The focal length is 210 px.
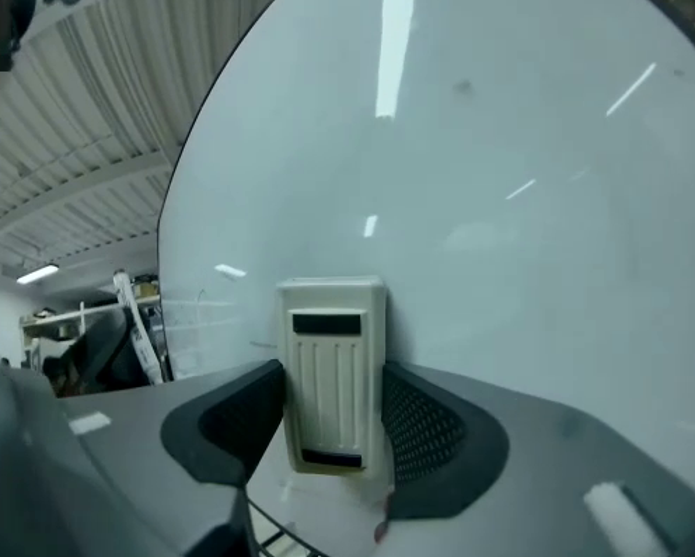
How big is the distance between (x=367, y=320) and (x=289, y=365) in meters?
0.050

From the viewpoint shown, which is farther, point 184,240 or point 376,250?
point 184,240

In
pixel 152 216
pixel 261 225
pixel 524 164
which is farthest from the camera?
pixel 152 216

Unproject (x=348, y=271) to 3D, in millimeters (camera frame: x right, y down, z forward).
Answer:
(0, -4, 125)

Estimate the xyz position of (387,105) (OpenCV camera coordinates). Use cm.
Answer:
(2.4, -9.8, 9.9)

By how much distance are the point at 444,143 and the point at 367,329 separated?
9.7 centimetres

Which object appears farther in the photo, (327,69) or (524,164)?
(327,69)

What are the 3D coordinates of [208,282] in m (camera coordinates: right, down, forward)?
(-0.200, 0.009, 0.271)

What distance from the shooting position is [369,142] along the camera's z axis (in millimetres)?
109

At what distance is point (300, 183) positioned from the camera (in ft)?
0.478

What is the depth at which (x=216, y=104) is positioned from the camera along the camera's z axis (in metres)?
0.268

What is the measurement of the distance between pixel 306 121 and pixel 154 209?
315.0cm

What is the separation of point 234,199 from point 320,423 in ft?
0.750

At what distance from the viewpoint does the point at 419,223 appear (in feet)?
0.325

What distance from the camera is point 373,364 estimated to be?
10.2 centimetres

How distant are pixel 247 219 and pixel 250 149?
0.079 m

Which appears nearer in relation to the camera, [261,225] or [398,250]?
[398,250]

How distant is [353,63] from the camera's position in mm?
108

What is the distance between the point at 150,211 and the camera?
2.008 m

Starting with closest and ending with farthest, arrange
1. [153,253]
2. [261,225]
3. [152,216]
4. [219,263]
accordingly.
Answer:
[261,225]
[219,263]
[152,216]
[153,253]

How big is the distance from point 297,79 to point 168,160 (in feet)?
6.953

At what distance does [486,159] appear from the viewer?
0.250ft

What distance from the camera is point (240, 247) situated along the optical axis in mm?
205
